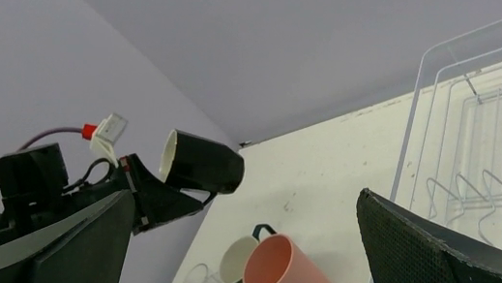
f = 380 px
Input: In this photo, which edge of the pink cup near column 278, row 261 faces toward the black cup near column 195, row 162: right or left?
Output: left
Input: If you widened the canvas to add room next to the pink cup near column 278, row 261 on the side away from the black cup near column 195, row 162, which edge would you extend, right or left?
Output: right
